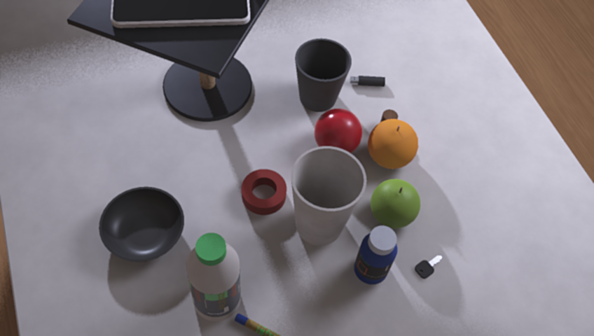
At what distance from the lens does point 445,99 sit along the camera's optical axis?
36.37 inches

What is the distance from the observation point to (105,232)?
0.757m

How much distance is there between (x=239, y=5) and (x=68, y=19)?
0.601 ft

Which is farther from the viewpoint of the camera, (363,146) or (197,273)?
(363,146)

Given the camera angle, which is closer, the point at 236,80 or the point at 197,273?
the point at 197,273

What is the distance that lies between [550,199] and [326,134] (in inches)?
12.35

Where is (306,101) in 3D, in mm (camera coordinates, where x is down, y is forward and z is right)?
(-93, 882, 13)

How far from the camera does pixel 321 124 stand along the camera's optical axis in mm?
820

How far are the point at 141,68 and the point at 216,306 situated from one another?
0.401 metres

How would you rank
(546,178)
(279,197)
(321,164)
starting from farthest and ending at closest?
(546,178) > (279,197) > (321,164)

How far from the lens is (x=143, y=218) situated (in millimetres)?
786

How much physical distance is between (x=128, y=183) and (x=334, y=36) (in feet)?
1.273

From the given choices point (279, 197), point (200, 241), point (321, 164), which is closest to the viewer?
point (200, 241)

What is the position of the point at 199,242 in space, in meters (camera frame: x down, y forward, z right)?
(0.073, 0.623, -0.096)

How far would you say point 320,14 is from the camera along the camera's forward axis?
1.000 metres

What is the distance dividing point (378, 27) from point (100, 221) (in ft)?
1.696

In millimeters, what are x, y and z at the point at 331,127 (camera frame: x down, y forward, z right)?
(-51, 811, 44)

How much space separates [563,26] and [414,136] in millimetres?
1514

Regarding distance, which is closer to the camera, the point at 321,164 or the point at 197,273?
the point at 197,273

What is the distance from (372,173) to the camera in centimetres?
84.8

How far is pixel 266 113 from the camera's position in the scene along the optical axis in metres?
0.890

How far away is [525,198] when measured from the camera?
0.842 m

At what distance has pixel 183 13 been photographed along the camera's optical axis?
68.3 cm
